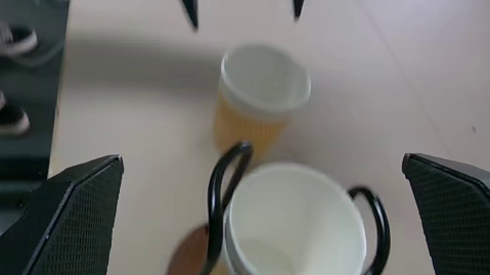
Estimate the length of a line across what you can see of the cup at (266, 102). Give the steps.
True size ≈ 6.0 cm
Endpoints: (218, 97), (299, 107)
Apparent size = sqrt((299 - 218)^2 + (107 - 97)^2) = 82 px
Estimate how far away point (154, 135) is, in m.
0.36
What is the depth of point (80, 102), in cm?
35.9
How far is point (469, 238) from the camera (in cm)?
7.7
